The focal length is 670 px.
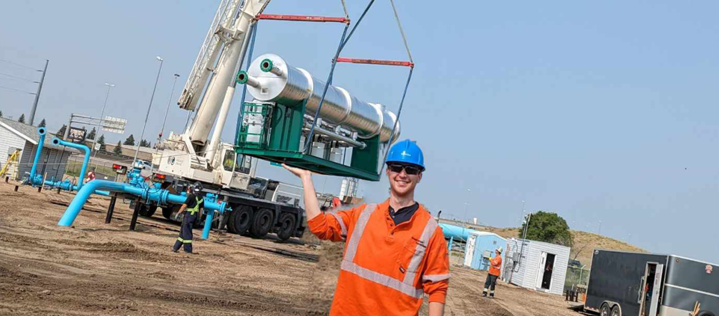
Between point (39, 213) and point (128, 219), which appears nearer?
point (39, 213)

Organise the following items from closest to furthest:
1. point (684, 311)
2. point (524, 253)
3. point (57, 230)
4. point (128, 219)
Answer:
point (57, 230) → point (684, 311) → point (128, 219) → point (524, 253)

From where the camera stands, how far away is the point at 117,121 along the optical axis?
5700 cm

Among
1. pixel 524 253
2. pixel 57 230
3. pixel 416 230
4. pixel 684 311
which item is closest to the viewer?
pixel 416 230

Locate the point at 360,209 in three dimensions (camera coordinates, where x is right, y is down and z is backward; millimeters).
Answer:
(7, 290, -3777)

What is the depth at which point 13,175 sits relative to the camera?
36375 millimetres

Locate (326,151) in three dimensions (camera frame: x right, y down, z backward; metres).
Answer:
(-0.83, -0.17, -17.02)

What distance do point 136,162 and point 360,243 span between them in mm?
23734

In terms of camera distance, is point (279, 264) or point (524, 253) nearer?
point (279, 264)

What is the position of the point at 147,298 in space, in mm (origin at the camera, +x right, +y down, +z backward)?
(-2896, 1912, -9117)

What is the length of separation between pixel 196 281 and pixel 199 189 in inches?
270

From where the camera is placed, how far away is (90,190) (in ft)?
58.4

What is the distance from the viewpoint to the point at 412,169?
11.9 feet

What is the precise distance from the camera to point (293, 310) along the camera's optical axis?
1055 cm

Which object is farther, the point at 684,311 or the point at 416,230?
the point at 684,311

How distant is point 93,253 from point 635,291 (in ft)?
49.6

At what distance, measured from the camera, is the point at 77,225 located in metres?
17.4

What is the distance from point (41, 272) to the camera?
387 inches

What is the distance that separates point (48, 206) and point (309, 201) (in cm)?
2084

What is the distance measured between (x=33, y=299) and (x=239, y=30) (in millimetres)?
18033

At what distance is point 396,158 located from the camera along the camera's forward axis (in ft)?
12.0

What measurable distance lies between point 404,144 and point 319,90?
12.4 m

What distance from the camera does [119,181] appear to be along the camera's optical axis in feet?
112
